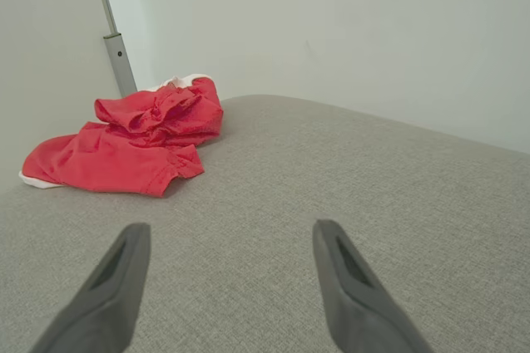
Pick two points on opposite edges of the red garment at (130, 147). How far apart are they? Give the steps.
True span: about 22.2 cm
Endpoints: (21, 178), (220, 122)
Span in the image = sqrt((220 - 21)^2 + (178 - 122)^2) = 207 px
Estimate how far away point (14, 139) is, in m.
0.938
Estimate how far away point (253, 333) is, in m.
0.208
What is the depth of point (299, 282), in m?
0.229
